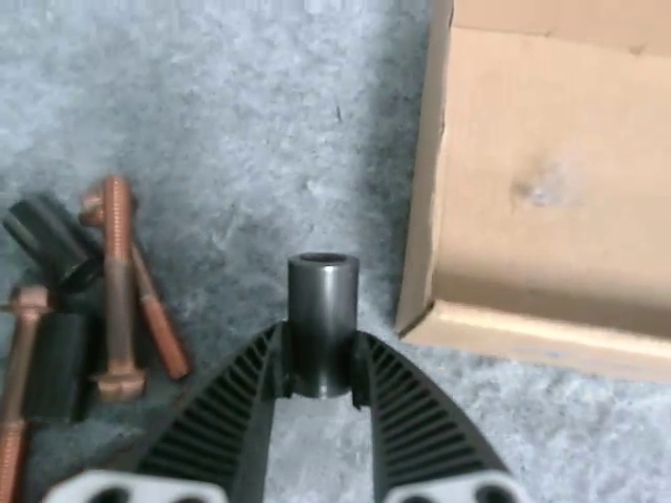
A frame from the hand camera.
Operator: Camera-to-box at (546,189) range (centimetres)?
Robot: 19.2 centimetres
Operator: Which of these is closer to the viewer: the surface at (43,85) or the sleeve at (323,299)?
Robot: the sleeve at (323,299)
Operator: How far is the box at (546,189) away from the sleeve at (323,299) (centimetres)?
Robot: 11.8 centimetres
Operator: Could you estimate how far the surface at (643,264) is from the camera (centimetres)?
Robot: 18.4 centimetres
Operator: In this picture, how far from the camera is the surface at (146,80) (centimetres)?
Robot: 20.0 centimetres
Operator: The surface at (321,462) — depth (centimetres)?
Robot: 15.8 centimetres
